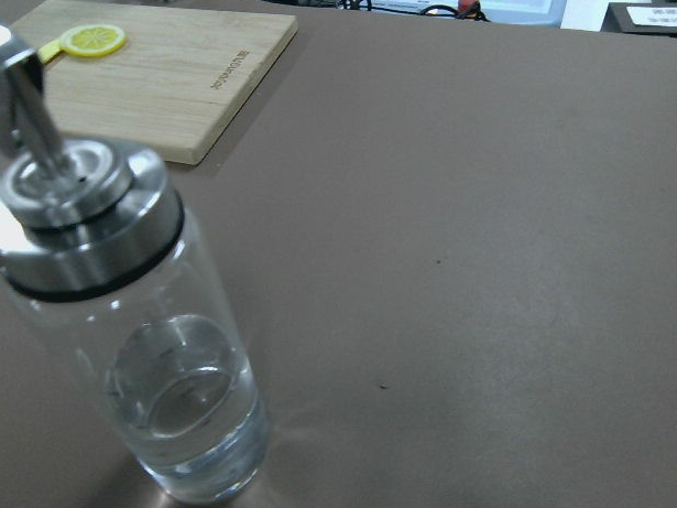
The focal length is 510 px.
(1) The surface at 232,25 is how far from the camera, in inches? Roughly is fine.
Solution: 21
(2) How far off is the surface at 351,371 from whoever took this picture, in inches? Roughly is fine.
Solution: 11
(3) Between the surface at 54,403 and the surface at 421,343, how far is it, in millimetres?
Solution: 207
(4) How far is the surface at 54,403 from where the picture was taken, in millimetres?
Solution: 279
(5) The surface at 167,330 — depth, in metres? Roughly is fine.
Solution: 0.16
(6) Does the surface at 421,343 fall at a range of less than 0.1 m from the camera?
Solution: No.
